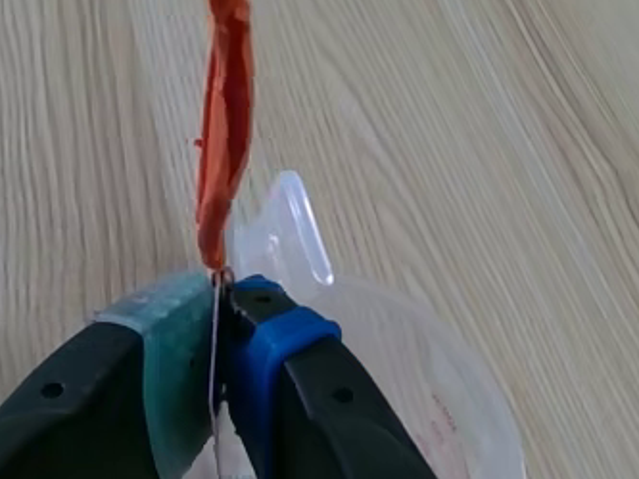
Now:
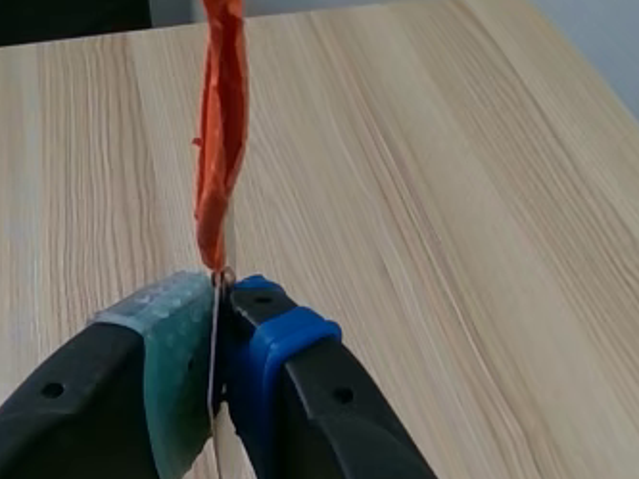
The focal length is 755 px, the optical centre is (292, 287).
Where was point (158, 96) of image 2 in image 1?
out of view
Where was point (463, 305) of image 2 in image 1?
[525, 11]
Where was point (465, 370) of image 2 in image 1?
[530, 92]
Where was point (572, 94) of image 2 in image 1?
out of view
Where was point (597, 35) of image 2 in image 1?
out of view
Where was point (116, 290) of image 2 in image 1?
out of view
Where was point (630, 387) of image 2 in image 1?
out of view
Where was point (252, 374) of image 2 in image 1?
on the gripper
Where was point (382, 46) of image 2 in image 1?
out of view
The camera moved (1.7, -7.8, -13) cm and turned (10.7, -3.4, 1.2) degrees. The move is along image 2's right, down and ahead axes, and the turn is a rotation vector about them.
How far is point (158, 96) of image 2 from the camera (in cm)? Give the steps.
In image 1: out of view, so can't triangulate
Depth ~ 62.6 cm
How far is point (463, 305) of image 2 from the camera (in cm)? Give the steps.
In image 1: (525, 11)
Lens distortion: small
Corrected for the turn = (525, 11) rotated by (-10.7, 3.4, -1.2) degrees = (558, 154)
Shift in y = 154 - 305 = -151 px
Pixels from centre = 154 - 287 = -133 px
Depth = (focal length * move down - pixels from centre * move ahead) / shift = (755 * (-7.8) - (-133) * (-13)) / (-151) = (-5889 - 1729) / (-151) = -7618 / (-151) = 50.5 cm
